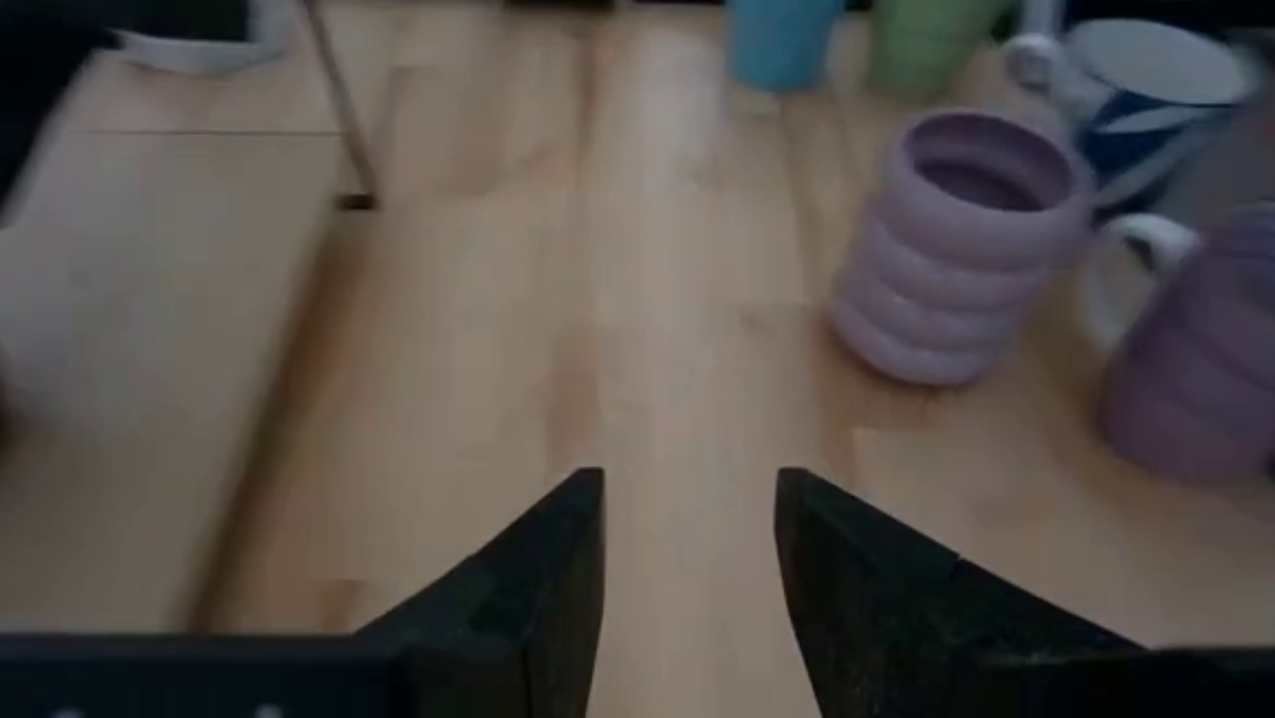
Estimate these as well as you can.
1. Length of the ribbed purple mug at pixel (972,234)? (in centimetres)
12.3 cm
2. Before I do anything, I need to know how wide the ribbed purple mug at pixel (972,234) is. (in centimetres)
7.9 cm
3. how far apart the ribbed purple mug at pixel (972,234) and the handle at pixel (1148,230)
(in centimetres)
9.4 cm
4. How far does the handle at pixel (1148,230) lie from the point of view of this shot? (in centimetres)
30.6 cm
